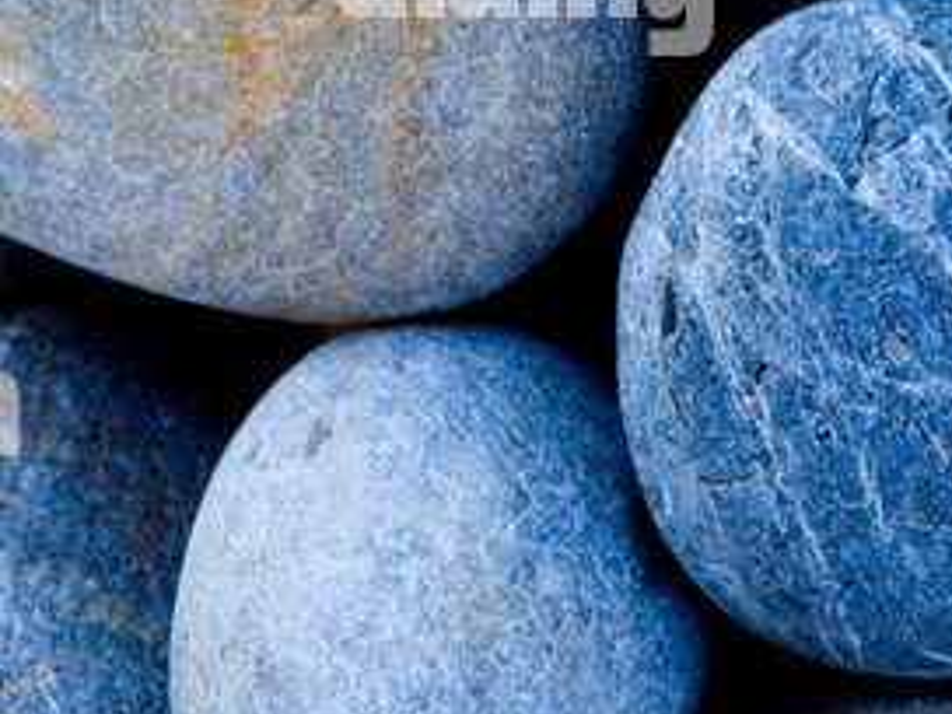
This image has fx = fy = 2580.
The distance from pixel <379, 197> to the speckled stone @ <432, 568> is five centimetres.
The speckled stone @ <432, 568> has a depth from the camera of thirty-four centimetres.
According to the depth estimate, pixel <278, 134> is thirty-five centimetres from the camera.
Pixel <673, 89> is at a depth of thirty-nine centimetres.
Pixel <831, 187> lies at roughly thirty-two centimetres from the camera.
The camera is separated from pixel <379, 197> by thirty-six centimetres.
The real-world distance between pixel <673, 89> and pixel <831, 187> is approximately seven centimetres.
